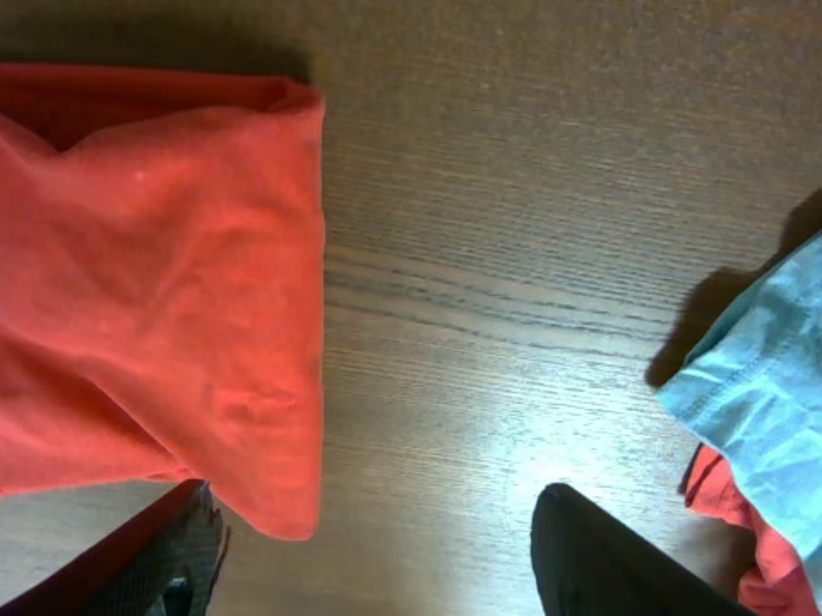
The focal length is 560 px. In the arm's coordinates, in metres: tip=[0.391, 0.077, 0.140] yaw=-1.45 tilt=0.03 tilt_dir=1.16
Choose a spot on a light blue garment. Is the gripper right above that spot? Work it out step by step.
Light blue garment: at (795, 390)
Spot straight below the gripper: (386, 247)
Error right in the image ≈ 0.164 m
Error up in the image ≈ -0.046 m
Image right, in the arm's axes = (cos(yaw), sin(yaw)) = (cos(-1.45), sin(-1.45)) = (0.121, -0.993)
Image up, in the arm's axes = (-sin(yaw), cos(yaw)) = (0.993, 0.121)
Move = error right × image right + error up × image up = 0.164 × (0.121, -0.993) + (-0.046) × (0.993, 0.121) = (-0.026, -0.168) m
Target = tip + move = (0.391, 0.077) + (-0.026, -0.168) = (0.365, -0.091) m
Distance to move = √((-0.026)² + (-0.168)²) = 0.170 m
Lined up (within 0.02 m)? 0.170 ≥ 0.02, so no
